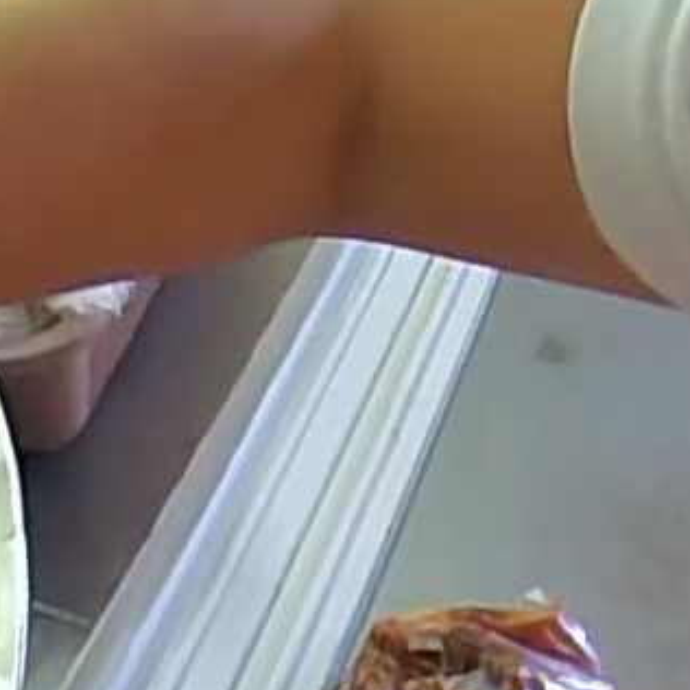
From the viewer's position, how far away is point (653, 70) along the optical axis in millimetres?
265

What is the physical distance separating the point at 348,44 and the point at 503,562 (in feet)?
1.102

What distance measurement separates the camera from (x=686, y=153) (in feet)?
0.855

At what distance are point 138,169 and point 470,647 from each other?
11.54 inches

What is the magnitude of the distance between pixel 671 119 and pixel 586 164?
0.062 feet

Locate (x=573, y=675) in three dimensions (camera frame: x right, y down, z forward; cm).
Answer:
(8.5, 12.2, 52.0)

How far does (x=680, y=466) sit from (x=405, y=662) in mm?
165

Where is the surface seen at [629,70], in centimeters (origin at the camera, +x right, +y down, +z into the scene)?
(5.7, -5.5, 26.6)

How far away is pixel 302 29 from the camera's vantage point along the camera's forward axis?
0.956 feet

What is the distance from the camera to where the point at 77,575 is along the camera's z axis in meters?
0.582

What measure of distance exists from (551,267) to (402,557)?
28.6 cm

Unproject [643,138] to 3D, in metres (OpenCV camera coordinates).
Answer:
(0.059, -0.041, 0.264)

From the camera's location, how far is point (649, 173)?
26.3 centimetres

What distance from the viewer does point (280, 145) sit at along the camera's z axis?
289 millimetres

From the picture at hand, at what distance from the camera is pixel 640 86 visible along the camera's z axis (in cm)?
26.4

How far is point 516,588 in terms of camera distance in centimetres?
57.8

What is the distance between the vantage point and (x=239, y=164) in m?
0.286
